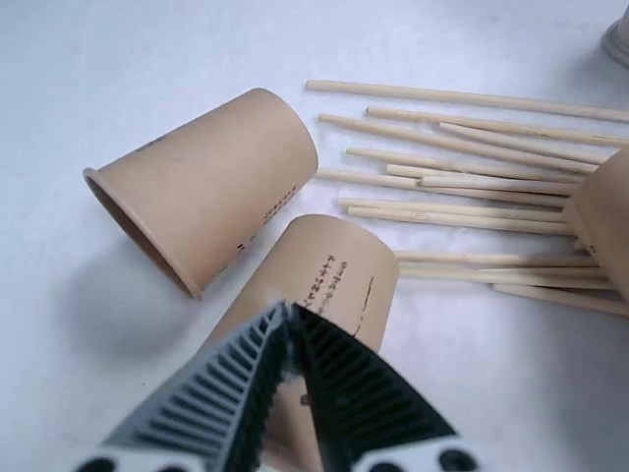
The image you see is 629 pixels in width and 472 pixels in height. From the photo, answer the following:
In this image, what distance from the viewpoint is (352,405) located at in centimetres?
9.1

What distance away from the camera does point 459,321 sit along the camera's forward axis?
0.620 ft

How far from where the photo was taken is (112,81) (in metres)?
0.26

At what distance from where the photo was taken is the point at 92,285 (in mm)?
214

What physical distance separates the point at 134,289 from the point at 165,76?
126 mm

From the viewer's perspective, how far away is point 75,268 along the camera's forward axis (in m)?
0.22

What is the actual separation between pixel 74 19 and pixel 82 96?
0.06m

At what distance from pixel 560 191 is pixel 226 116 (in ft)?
0.51

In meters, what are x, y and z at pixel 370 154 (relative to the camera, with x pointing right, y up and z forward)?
(0.033, 0.037, 0.222)

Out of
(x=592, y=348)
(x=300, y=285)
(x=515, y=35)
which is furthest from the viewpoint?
(x=515, y=35)

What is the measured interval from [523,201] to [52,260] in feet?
0.75

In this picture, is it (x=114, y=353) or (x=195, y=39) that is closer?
(x=114, y=353)

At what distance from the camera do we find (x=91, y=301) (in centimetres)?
21.1

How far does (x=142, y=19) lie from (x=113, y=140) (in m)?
0.09

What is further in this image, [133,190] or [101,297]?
[101,297]

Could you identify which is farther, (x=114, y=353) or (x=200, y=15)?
(x=200, y=15)

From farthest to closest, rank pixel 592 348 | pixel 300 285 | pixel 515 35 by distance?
pixel 515 35
pixel 592 348
pixel 300 285

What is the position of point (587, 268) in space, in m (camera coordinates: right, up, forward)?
(0.120, -0.016, 0.191)

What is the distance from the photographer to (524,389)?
0.18 m

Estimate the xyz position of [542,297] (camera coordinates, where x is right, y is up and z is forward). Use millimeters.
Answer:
(100, -28, 189)

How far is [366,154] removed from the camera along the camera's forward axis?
0.731 ft

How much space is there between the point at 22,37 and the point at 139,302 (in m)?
0.20

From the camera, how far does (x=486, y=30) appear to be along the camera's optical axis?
0.24 meters
